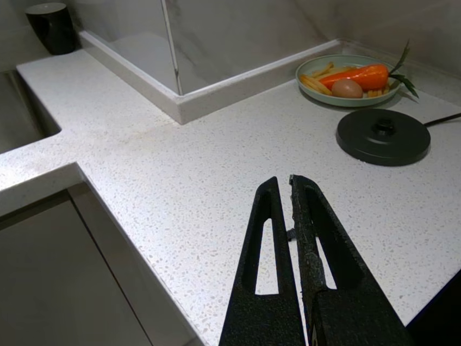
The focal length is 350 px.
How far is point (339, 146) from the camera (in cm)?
55.1
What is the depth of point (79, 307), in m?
0.722
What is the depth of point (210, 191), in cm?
48.0
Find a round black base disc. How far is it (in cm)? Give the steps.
Pixel: (384, 137)
Edges: (337, 129), (430, 145)
Size in pixels = sqrt((430 - 337)^2 + (145 - 129)^2) = 94 px
Actual size ≈ 13.8 cm
Depth = focal length * actual size / size in pixels = 350 * 13.8 / 94 = 51.4 cm
